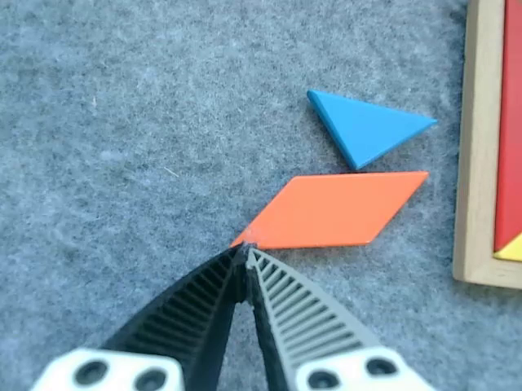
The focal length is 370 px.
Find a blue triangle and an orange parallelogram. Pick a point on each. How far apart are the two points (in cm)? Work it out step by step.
Blue triangle: at (367, 129), depth ~ 13.0 cm
Orange parallelogram: at (333, 210), depth ~ 12.7 cm
Gap across the image ~ 3.1 cm
Depth gap = 13.0 - 12.7 = 0.3 cm
Distance = sqrt(gap across the image**2 + depth gap**2) = sqrt(3.1**2 + 0.3**2) = 3.1 cm
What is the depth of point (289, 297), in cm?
9.9
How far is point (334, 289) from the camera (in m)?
0.13
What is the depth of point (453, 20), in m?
0.14
